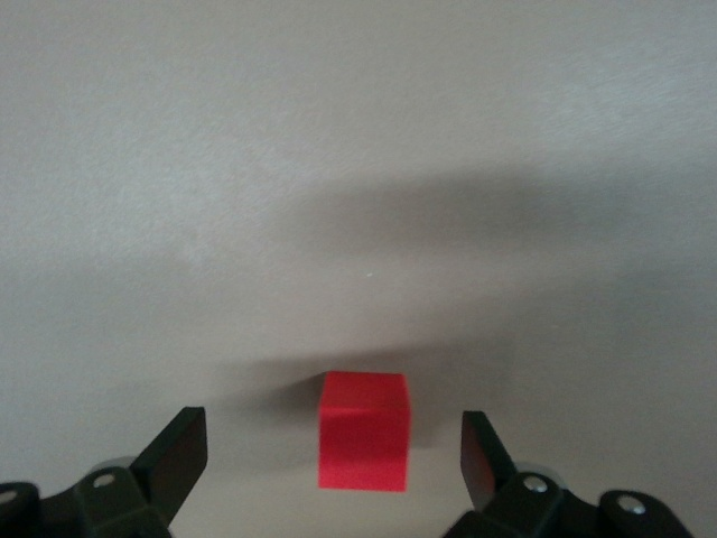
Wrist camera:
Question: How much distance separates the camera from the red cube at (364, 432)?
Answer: 6.2 inches

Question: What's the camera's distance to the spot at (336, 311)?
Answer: 7.4 inches

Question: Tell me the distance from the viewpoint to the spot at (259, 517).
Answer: 8.0 inches

